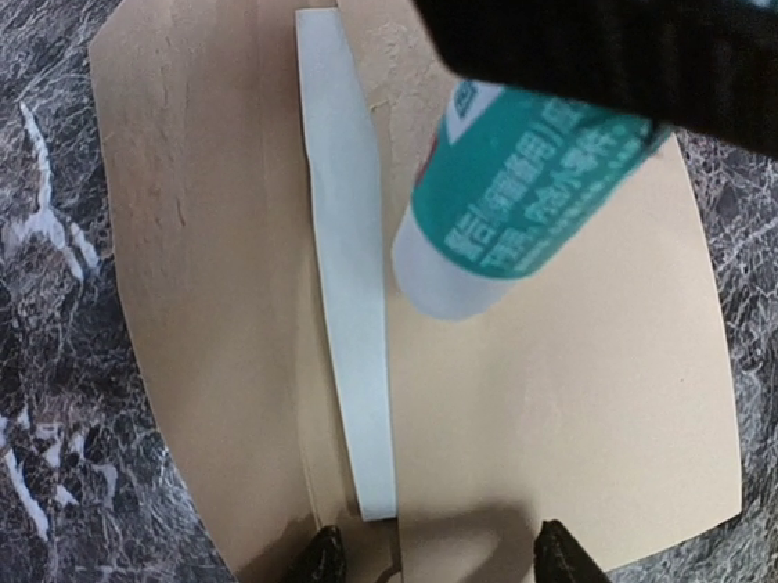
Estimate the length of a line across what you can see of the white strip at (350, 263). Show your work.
Real span: about 1.4 cm
Endpoints: (320, 267), (382, 260)
Span in the image = sqrt((382 - 320)^2 + (267 - 260)^2) = 62 px
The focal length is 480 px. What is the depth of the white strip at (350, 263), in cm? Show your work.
Depth = focal length * real span / span in the image = 480 * 1.4 / 62 = 10.8 cm
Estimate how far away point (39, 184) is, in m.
0.100
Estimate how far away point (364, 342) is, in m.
0.102
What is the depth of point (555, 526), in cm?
8.6
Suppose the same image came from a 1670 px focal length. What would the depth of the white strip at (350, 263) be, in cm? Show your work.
Depth = focal length * real span / span in the image = 1670 * 1.4 / 62 = 37.7 cm
